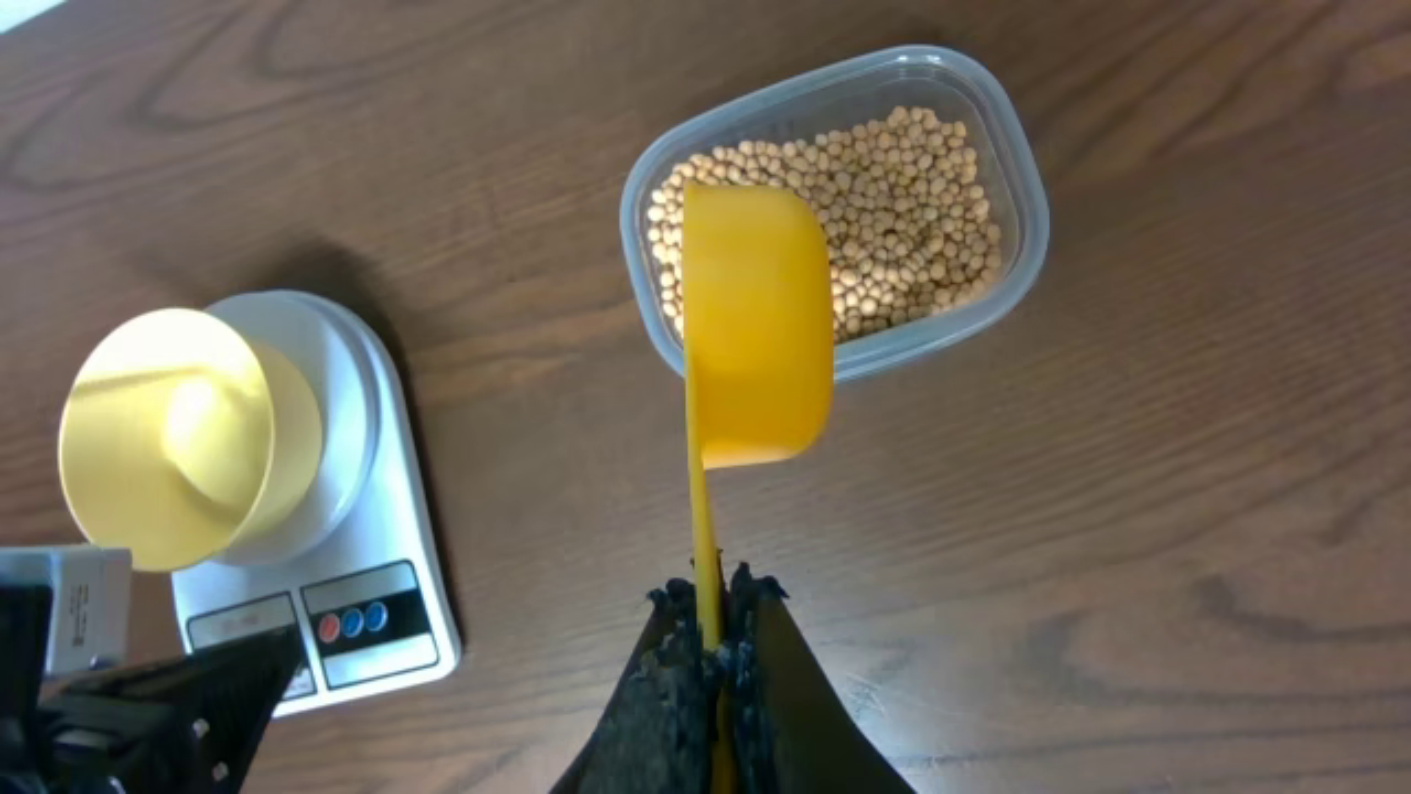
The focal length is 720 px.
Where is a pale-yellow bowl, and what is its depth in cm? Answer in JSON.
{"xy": [188, 431], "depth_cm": 36.2}
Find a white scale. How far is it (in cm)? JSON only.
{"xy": [336, 576], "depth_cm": 36.4}
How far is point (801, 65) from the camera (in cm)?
36.2
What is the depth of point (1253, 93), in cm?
31.7
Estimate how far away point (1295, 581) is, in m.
0.294
